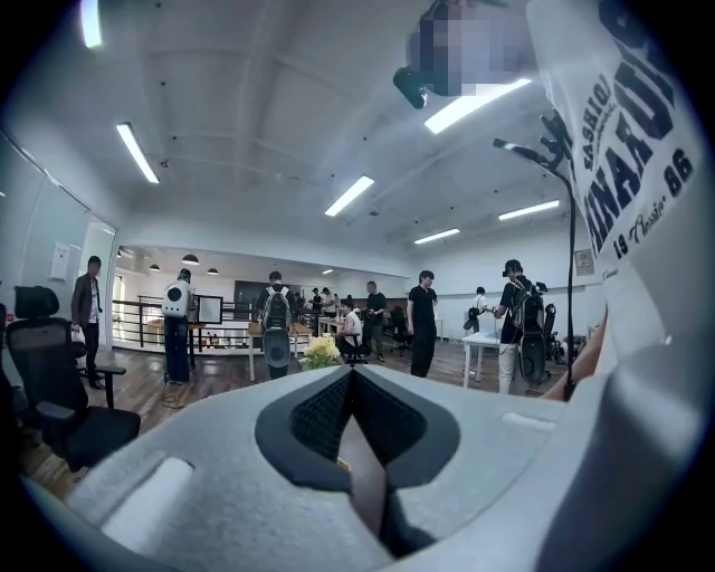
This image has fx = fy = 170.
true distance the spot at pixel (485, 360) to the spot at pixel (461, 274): 9.0 ft
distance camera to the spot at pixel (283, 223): 12.0 ft
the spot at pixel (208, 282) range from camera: 17.3 ft
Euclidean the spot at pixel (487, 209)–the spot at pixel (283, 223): 16.1 ft
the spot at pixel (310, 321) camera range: 15.1 ft
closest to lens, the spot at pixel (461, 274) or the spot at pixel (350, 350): the spot at pixel (350, 350)
